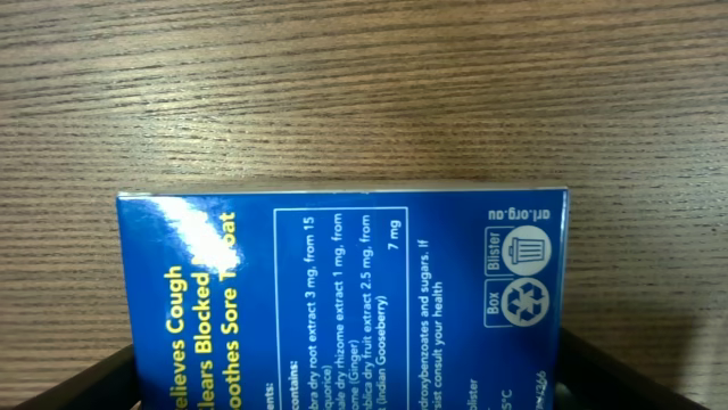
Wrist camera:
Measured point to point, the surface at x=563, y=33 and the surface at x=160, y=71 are 10.0cm apart.
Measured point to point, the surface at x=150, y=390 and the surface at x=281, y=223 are 4.1cm apart.
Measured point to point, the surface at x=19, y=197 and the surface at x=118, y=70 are 4.3cm apart.
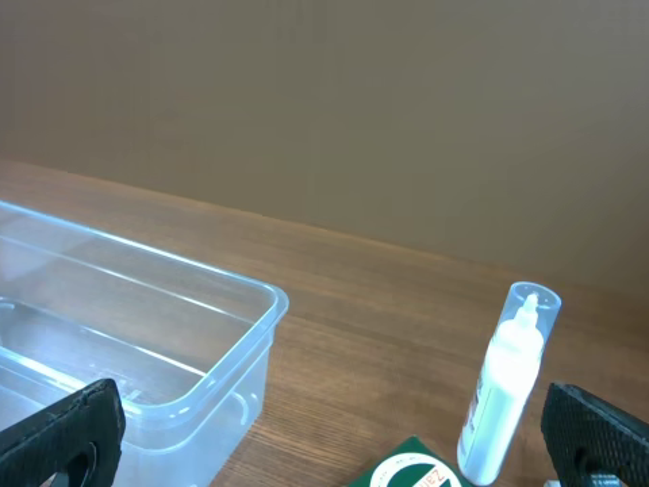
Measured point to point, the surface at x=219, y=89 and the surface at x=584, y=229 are 52.4cm apart.
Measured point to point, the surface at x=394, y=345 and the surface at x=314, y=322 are 8.3cm apart.
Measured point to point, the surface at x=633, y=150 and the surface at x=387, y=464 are 46.4cm apart.
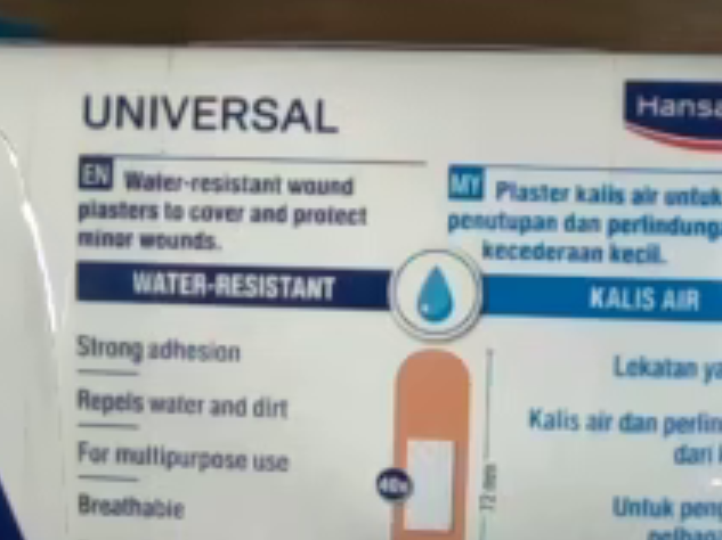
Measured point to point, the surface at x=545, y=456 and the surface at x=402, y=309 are 1.7cm apart.
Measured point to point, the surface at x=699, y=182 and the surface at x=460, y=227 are 2.0cm apart.
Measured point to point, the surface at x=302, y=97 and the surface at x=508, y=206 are 1.9cm apart.
